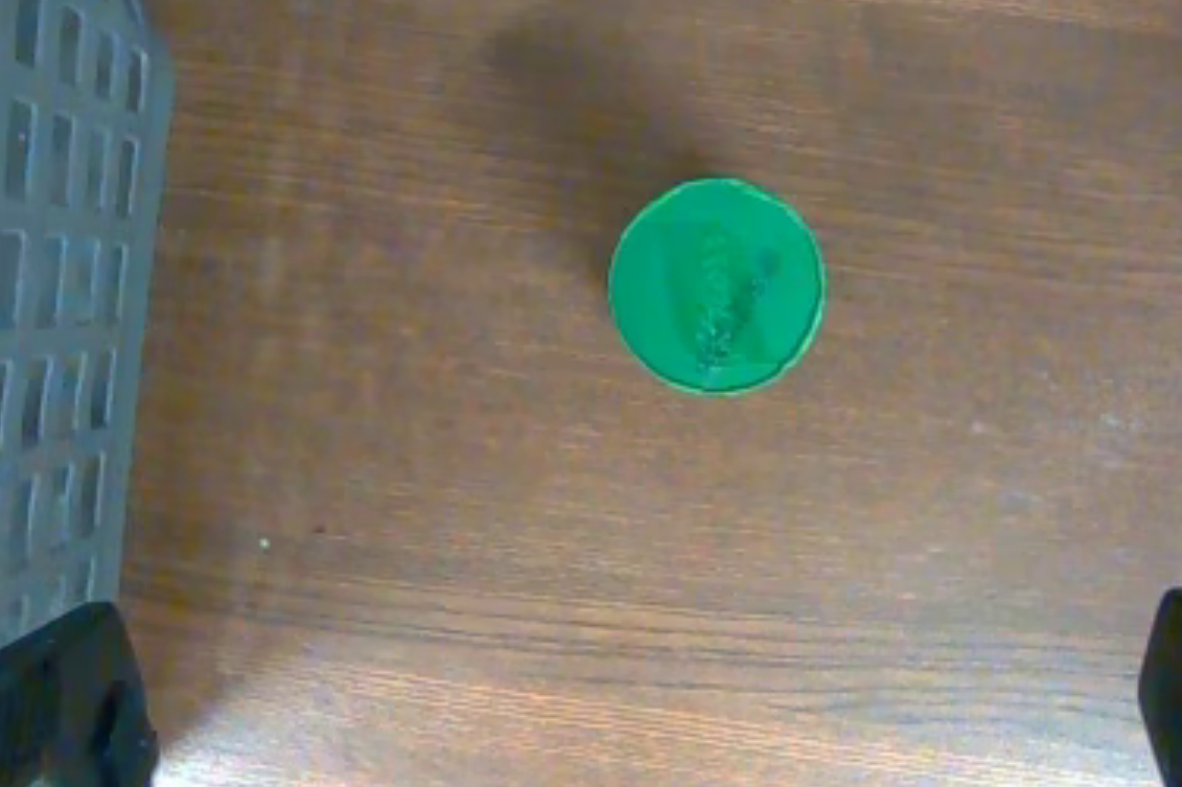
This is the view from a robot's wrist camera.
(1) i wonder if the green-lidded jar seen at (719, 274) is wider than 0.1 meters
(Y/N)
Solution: N.
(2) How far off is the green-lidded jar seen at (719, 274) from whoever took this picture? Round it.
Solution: About 12 inches.
